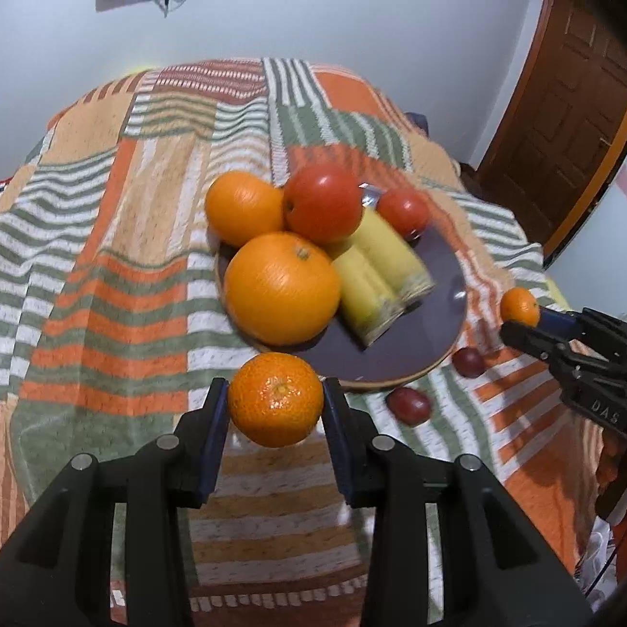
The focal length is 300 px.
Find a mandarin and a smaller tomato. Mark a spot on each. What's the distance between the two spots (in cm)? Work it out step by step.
Mandarin: pixel (275, 399), depth ~ 10.0 cm
Smaller tomato: pixel (403, 211), depth ~ 21.0 cm
Offset in the image plane ~ 14.8 cm
Depth offset = 21.0 - 10.0 = 11.0 cm
Straight-line distance = sqrt(offset in the image plane**2 + depth offset**2) = sqrt(14.8**2 + 11.0**2) = 18.4 cm
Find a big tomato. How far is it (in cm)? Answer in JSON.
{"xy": [323, 202], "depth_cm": 15.3}
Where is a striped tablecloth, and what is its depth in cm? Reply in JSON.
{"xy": [93, 299], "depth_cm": 16.7}
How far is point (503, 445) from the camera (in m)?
0.140
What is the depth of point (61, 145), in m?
0.268
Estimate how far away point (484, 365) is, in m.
0.171
